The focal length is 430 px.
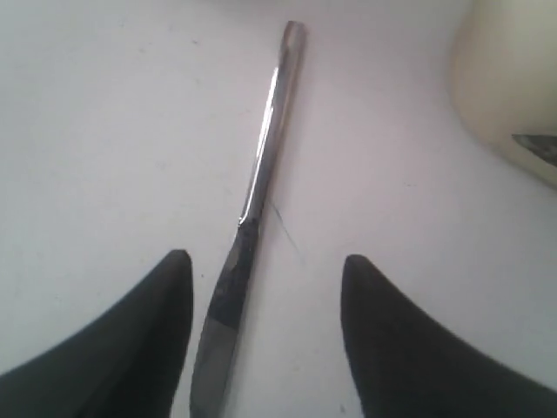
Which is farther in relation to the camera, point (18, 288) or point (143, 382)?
point (18, 288)

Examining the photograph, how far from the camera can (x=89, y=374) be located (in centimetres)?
6.9

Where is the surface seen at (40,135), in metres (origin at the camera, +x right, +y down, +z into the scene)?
(-0.127, -0.029, 0.232)

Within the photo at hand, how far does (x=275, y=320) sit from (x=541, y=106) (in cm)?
14.7

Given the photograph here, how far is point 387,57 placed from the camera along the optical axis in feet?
0.785

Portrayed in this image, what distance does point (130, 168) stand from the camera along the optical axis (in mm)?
229

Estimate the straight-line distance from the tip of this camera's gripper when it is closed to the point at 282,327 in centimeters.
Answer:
10.0

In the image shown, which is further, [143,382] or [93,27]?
[93,27]

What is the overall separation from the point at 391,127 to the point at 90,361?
0.194 m

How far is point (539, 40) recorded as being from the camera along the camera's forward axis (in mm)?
137

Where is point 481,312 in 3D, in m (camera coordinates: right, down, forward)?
(0.100, 0.060, 0.213)

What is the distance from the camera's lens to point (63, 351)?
0.247 feet

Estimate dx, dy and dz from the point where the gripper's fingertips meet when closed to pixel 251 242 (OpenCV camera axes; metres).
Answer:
(-0.013, -0.005, 0.100)

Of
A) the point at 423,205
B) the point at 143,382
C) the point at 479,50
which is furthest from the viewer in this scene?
the point at 423,205

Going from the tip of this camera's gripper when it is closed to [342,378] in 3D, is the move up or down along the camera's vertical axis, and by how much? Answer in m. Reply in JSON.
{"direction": "down", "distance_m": 0.059}

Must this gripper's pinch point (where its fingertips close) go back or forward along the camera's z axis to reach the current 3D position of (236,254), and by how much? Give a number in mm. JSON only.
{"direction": "forward", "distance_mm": 99}

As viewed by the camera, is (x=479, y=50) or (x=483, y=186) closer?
(x=479, y=50)

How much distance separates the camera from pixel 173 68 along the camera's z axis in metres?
0.239

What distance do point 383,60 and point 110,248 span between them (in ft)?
0.583

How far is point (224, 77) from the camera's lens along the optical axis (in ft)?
0.780

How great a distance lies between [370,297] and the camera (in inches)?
4.37

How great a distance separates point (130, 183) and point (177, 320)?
0.417 feet

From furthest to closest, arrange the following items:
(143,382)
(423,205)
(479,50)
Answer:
1. (423,205)
2. (479,50)
3. (143,382)

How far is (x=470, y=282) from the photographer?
0.707 feet

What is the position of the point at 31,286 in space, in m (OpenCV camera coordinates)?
(-0.124, 0.049, 0.218)

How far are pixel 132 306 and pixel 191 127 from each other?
0.498ft

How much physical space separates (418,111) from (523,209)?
73mm
